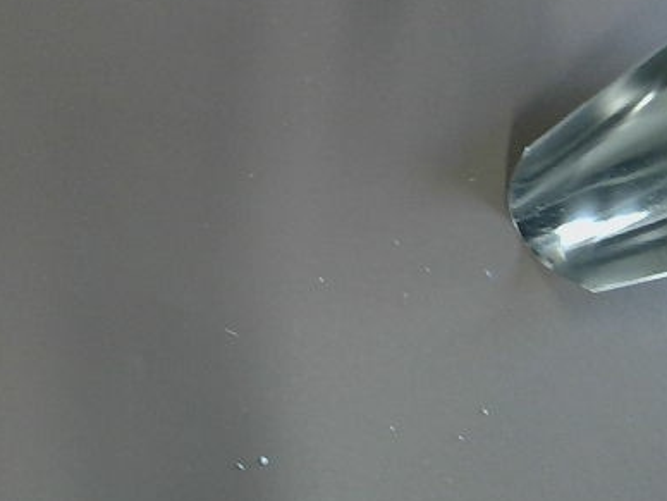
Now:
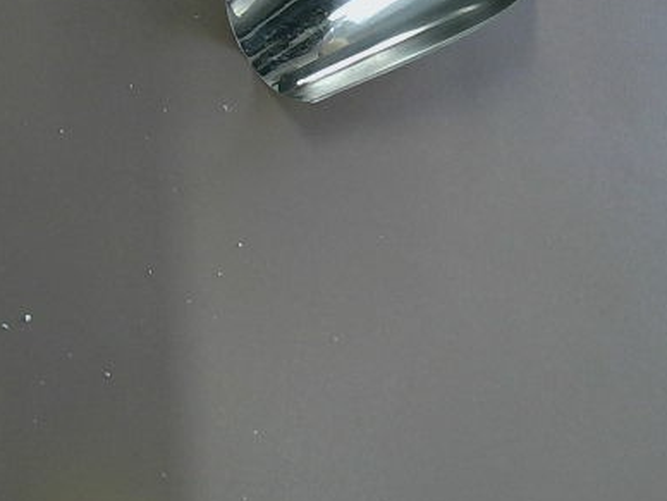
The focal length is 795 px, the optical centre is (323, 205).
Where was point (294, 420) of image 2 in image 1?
out of view
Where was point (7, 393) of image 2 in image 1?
out of view
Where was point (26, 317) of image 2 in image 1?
[263, 460]
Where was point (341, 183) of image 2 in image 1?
[594, 362]
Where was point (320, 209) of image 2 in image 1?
[570, 385]
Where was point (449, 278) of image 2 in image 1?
out of view
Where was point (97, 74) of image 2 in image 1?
[363, 227]
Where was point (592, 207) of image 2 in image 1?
out of view
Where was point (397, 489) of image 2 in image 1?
out of view
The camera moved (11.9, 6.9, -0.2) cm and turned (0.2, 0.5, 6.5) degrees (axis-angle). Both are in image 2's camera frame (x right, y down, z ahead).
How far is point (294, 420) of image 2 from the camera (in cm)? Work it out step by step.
In image 1: out of view, so can't triangulate
Estimated depth: about 36.9 cm
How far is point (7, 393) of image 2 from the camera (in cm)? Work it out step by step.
In image 1: out of view, so can't triangulate
Estimated depth: about 36.6 cm
